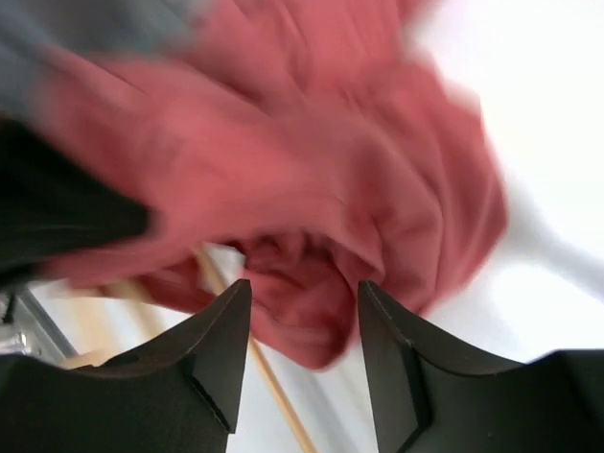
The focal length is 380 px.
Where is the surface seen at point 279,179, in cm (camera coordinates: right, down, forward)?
(-1.1, -2.2, 18.0)

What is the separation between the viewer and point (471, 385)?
46mm

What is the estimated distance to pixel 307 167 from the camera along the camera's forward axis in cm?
18.4

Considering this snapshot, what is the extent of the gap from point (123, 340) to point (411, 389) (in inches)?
15.67

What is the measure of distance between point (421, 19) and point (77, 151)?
232mm

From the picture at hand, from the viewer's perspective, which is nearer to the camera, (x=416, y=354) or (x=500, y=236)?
(x=416, y=354)

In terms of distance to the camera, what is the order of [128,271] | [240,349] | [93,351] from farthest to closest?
[93,351]
[128,271]
[240,349]

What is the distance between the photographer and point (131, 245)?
18.3 centimetres

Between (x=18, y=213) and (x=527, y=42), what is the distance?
28.7cm

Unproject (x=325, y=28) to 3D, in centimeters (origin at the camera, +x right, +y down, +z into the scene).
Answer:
(1.5, -12.6, 24.0)

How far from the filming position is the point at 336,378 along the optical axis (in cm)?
28.5

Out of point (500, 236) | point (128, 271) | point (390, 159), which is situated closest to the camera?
point (128, 271)

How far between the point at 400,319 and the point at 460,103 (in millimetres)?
171

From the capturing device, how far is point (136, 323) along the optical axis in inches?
15.31

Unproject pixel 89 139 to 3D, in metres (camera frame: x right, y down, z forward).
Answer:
(-0.109, -0.045, 0.196)

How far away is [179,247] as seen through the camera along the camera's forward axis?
187 millimetres

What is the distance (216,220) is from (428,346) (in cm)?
12.8

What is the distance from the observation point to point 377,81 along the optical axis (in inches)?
9.42

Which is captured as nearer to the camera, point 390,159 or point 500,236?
point 390,159

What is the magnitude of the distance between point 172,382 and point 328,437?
0.880 ft

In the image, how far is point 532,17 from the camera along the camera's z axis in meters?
0.228

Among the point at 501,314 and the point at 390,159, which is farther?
the point at 501,314

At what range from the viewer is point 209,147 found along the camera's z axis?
18.4 centimetres
